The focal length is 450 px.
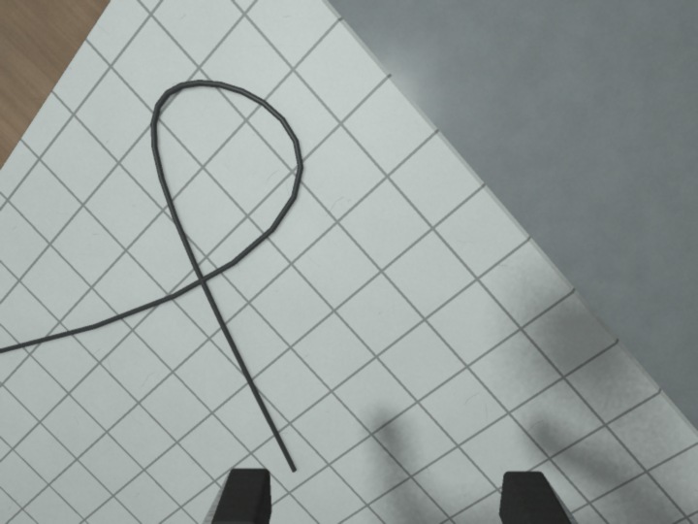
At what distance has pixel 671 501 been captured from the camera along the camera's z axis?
22.6cm

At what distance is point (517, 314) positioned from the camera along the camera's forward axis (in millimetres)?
216

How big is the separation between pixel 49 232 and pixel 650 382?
31.9 centimetres

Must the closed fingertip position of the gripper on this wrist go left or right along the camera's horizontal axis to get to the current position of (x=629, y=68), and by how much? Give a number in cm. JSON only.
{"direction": "right", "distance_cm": 53.9}

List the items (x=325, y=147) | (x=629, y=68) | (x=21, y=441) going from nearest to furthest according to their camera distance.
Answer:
(x=325, y=147)
(x=21, y=441)
(x=629, y=68)

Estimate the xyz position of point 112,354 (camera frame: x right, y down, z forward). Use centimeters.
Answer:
(-13.7, 5.4, 26.0)

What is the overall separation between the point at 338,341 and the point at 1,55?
8.85 inches

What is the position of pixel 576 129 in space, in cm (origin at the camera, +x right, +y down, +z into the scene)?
(46.5, -27.1, 91.7)

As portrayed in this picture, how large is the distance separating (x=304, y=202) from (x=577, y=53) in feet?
2.955

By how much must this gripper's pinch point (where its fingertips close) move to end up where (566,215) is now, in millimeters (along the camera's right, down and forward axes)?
(456, -162, 836)

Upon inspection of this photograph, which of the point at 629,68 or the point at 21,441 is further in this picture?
the point at 629,68

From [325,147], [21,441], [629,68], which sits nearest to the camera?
[325,147]

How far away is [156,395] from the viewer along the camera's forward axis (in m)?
0.262

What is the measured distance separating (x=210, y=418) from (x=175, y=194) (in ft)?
0.423

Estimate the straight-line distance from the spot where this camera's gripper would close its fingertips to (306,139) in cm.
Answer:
15.4

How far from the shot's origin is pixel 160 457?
0.272 m

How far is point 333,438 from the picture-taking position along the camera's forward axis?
0.818 feet

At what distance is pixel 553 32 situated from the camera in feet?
2.898

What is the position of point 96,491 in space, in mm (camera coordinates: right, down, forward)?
(-162, 147, 287)

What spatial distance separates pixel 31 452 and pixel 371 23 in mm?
927

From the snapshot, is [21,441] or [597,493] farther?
[21,441]

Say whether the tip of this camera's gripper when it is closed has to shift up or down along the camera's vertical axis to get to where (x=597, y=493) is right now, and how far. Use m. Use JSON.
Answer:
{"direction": "down", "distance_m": 0.056}

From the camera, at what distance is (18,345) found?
266 mm

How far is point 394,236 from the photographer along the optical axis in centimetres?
21.7

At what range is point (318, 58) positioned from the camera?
0.204 meters

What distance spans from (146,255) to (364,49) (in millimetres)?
153

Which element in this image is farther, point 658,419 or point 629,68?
point 629,68
